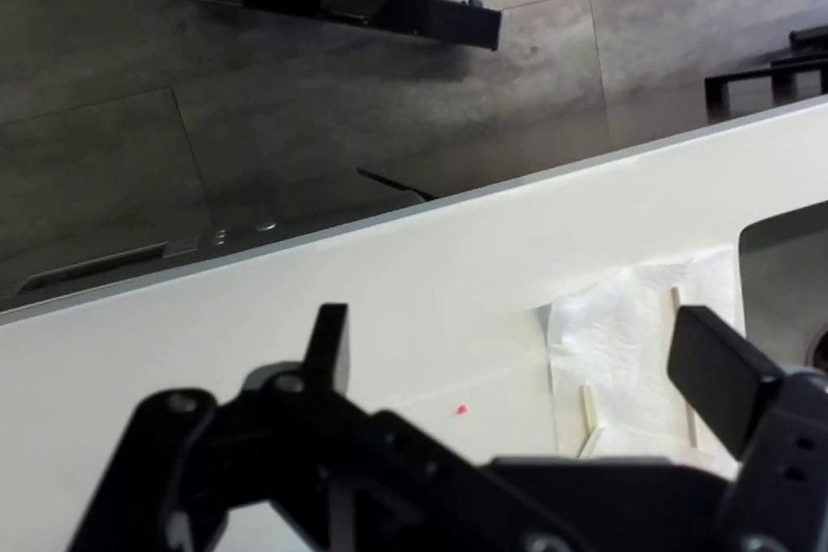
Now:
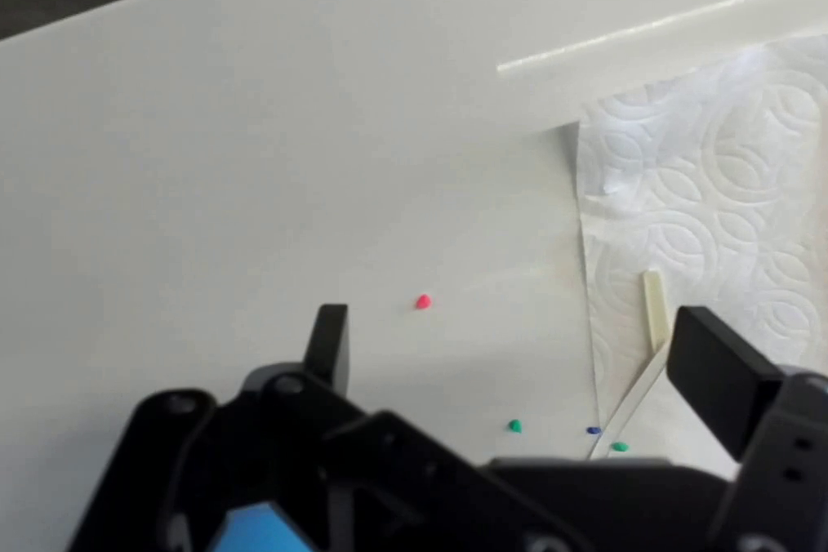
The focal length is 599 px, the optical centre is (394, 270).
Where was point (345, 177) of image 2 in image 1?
[422, 335]
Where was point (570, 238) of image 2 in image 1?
[543, 367]
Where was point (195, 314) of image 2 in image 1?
hidden
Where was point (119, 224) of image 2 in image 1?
hidden
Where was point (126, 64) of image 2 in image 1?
[305, 273]
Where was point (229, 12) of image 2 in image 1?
[368, 248]
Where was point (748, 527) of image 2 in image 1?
on the gripper
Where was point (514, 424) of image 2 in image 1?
hidden
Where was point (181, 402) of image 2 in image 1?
on the gripper
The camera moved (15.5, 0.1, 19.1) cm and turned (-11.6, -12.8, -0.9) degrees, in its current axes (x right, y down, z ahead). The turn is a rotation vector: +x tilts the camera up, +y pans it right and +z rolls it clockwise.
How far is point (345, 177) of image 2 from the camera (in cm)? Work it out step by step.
Match in image 1: (422, 335)
Lens distortion: small
Corrected for the turn = (422, 335) rotated by (11.6, 12.8, 0.9) degrees = (560, 214)
Shift in x = 560 - 345 = 215 px
Pixels from centre = 560 - 394 = 166 px
Depth = (focal length × move right - pixels from centre × move ahead) / shift = (599 × 15.5 - 166 × 19.1) / 215 = (9284.5 - 3170.6) / 215 = 6113.9 / 215 = 28.4 cm
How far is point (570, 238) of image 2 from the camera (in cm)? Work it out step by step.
Match in image 1: (543, 367)
Lens distortion: small
Corrected for the turn = (543, 367) rotated by (11.6, 12.8, 0.9) degrees = (693, 251)
Shift in x = 693 - 570 = 123 px
Pixels from centre = 693 - 394 = 299 px
Depth = (focal length × move right - pixels from centre × move ahead) / shift = (599 × 15.5 - 299 × 19.1) / 123 = (9284.5 - 5710.9) / 123 = 3573.6 / 123 = 29.1 cm
